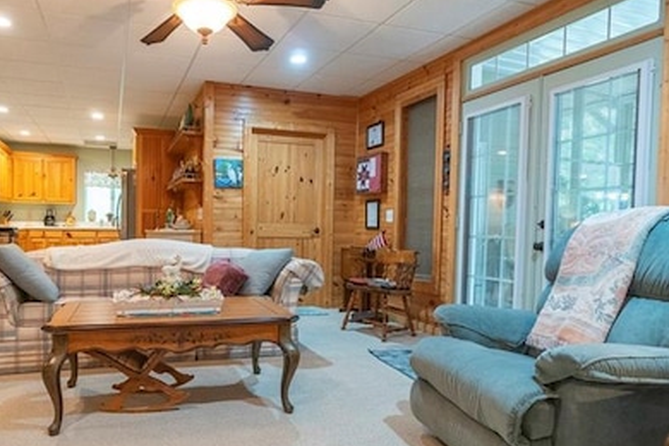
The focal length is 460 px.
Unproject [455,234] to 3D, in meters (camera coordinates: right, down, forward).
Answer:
(1.08, 0.12, 4.46)

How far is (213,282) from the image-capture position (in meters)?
3.41

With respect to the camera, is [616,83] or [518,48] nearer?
[616,83]

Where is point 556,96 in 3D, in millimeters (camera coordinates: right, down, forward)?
(1559, -897, 3609)

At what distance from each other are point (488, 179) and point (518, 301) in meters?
1.09

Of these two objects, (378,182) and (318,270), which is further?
(378,182)

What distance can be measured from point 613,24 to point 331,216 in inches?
132

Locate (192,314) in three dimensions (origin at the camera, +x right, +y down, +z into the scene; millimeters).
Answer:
(-745, 480, 2284)

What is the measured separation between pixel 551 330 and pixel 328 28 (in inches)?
113

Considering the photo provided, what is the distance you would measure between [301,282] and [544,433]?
6.96ft

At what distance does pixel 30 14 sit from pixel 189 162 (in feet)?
8.78

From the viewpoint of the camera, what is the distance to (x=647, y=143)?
3.02 m

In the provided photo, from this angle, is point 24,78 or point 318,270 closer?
point 318,270

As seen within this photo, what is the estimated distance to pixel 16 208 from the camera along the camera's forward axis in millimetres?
8180

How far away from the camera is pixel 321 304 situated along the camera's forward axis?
18.7 ft

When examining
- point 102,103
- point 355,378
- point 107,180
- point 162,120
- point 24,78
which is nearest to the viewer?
point 355,378

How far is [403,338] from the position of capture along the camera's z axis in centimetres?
428

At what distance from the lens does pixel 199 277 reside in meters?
3.57

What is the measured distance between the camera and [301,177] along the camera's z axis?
224 inches

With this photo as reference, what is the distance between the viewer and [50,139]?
8.04 meters

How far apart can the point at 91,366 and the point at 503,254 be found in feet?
10.9

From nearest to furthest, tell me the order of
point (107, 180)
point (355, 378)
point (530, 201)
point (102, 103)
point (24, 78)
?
point (355, 378), point (530, 201), point (24, 78), point (102, 103), point (107, 180)

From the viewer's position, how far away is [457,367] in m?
1.93
